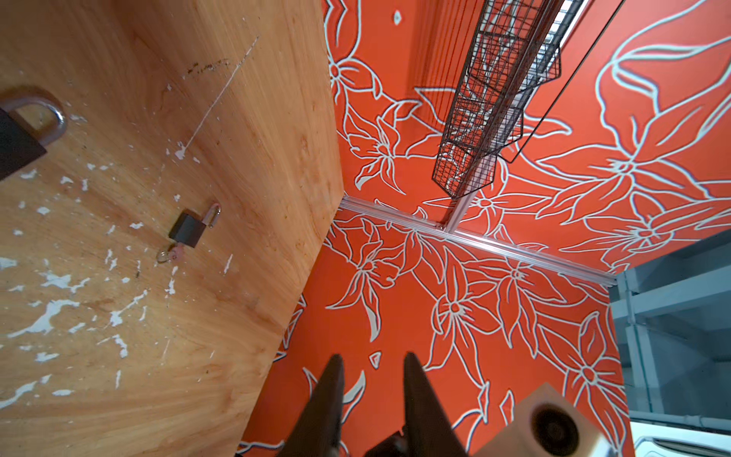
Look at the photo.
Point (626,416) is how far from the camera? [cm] 67.8 cm.
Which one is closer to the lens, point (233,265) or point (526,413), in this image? Point (526,413).
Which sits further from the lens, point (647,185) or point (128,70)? Point (647,185).
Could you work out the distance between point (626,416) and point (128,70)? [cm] 115.4 cm.
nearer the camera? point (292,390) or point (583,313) Point (292,390).
